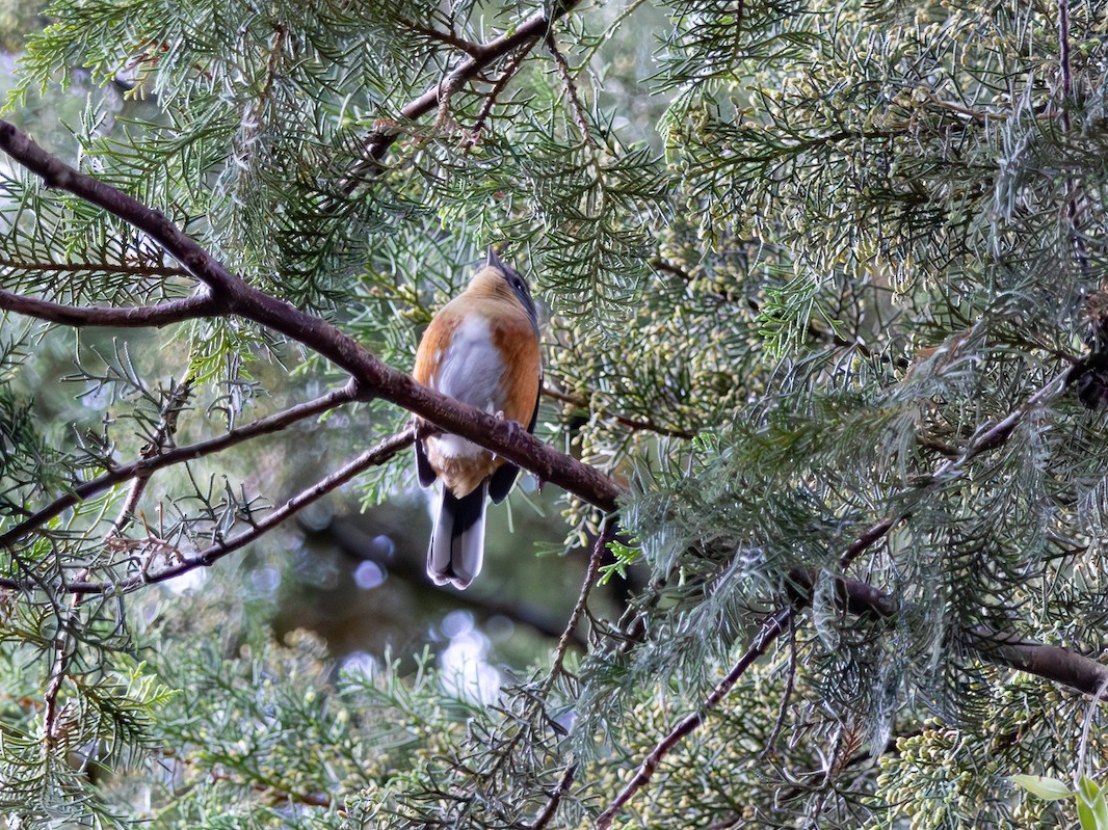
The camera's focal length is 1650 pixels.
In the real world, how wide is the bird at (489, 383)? ~5.3 cm
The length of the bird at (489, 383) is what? ~13.5 cm
